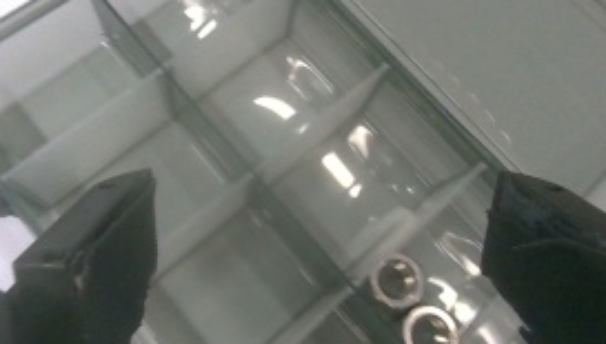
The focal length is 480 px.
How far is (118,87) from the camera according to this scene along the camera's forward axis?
20.0 cm

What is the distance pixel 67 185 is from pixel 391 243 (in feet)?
0.405

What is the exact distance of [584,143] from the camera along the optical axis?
0.223 meters

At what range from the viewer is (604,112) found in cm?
22.9

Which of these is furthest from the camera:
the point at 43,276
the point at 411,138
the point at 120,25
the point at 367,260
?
the point at 411,138

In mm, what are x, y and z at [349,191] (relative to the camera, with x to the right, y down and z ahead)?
(19, 8, 202)

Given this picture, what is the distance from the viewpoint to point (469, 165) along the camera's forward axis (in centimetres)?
17.8

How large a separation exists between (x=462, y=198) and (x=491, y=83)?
6.0 centimetres

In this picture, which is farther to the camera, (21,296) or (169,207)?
(169,207)

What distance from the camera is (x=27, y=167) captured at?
147mm

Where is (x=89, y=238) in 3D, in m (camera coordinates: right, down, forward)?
(-0.032, 0.010, 0.069)

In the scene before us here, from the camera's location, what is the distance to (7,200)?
0.147 m

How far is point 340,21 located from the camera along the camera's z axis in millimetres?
183

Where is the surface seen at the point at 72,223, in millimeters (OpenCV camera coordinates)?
(-36, 8, 73)

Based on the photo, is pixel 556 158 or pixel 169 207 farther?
pixel 556 158

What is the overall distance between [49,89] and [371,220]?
0.473ft

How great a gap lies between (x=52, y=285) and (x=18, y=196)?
0.344 ft

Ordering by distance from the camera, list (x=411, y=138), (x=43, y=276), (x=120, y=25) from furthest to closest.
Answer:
(x=411, y=138), (x=120, y=25), (x=43, y=276)

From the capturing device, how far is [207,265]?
186 mm

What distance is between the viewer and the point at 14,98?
0.627ft

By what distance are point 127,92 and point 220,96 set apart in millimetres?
53

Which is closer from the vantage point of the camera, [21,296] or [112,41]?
[21,296]

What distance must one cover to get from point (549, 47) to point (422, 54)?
0.063 meters
